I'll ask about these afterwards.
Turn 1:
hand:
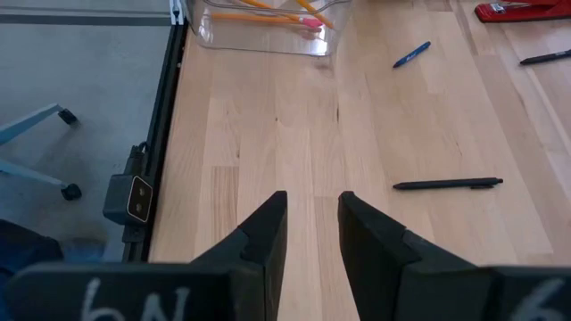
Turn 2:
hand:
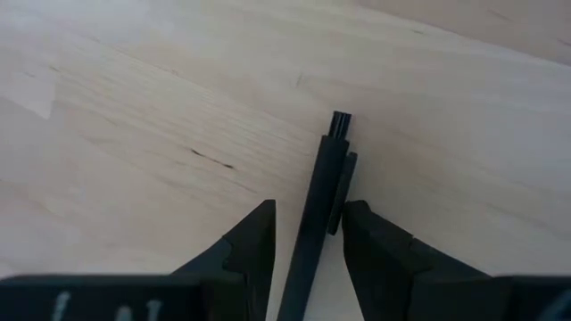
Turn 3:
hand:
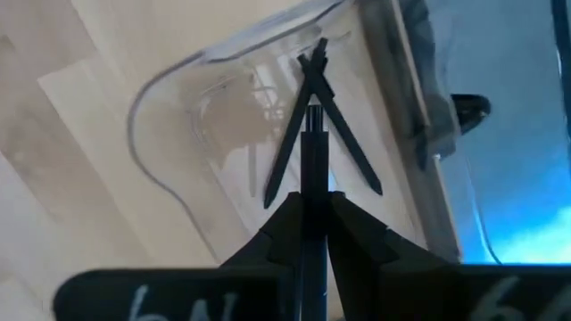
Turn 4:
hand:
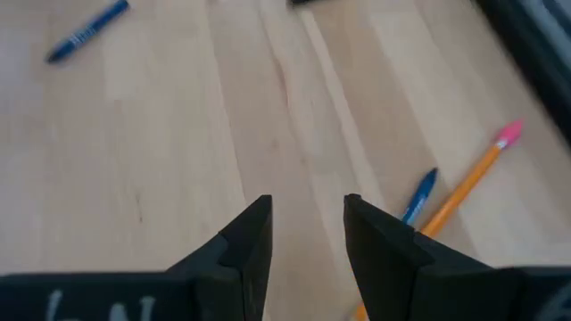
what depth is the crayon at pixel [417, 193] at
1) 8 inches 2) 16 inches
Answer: 1
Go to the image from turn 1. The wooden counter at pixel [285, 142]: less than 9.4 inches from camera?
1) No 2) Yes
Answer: 1
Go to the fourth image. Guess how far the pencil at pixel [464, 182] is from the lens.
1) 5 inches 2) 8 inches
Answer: 2
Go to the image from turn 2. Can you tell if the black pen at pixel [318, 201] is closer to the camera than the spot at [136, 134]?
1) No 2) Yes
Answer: 2
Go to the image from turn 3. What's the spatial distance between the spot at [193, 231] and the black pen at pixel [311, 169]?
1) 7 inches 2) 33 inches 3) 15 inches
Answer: 1
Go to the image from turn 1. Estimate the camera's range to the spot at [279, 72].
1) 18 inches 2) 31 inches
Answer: 1
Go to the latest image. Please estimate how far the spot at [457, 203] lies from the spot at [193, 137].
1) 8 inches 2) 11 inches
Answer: 1
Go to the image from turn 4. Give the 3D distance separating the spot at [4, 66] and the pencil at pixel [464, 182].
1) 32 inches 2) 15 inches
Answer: 2
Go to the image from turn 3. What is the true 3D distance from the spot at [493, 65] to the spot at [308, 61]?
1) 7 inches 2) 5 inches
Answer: 1
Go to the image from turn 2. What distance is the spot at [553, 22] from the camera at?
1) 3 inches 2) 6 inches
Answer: 1
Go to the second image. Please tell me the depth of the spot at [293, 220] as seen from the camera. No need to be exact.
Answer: 4 inches.
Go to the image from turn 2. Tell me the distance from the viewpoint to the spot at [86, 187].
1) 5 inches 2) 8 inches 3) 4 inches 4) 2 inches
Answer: 1
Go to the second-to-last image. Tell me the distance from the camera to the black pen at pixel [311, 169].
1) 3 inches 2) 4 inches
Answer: 2
